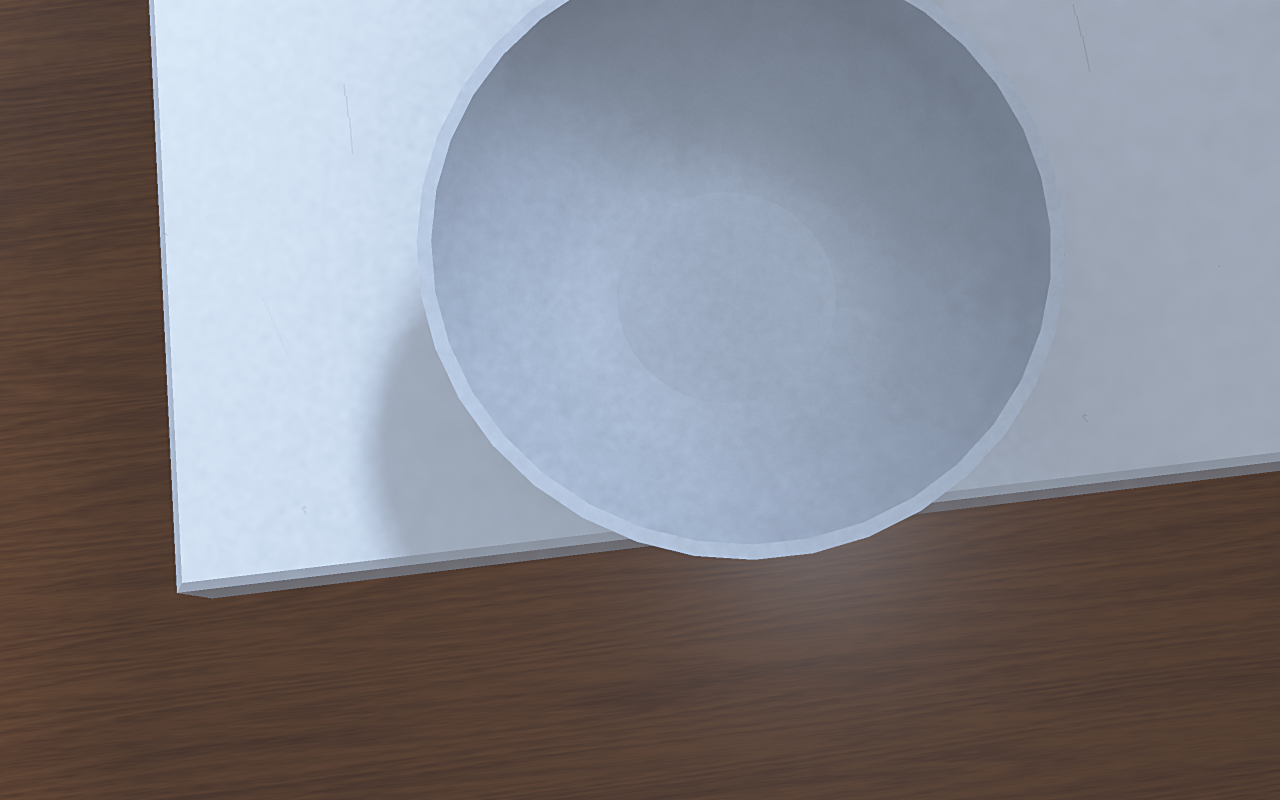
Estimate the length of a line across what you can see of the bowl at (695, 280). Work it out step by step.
True span ≈ 13.3 cm
Endpoints: (420, 280), (1064, 280)
Span in the image = 1064 - 420 = 644 px
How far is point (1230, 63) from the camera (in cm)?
33.1
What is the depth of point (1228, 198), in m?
0.32
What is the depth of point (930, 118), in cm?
29.7
